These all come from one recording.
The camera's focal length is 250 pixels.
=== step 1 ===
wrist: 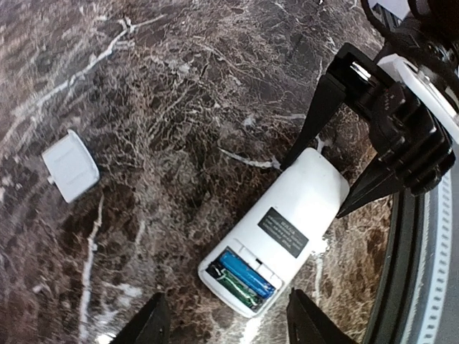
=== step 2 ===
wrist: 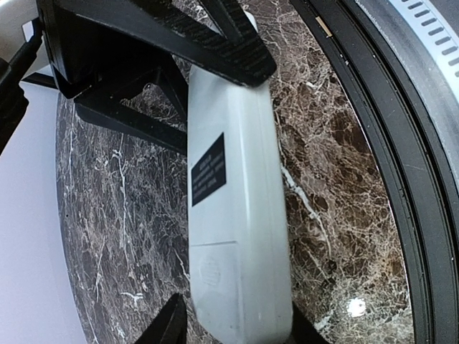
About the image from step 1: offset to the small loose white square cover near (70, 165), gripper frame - 12.0 cm left, 2.6 cm up, 8.8 cm forward
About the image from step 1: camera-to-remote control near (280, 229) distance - 16.0 cm
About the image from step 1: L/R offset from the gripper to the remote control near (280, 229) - 3.6 cm right
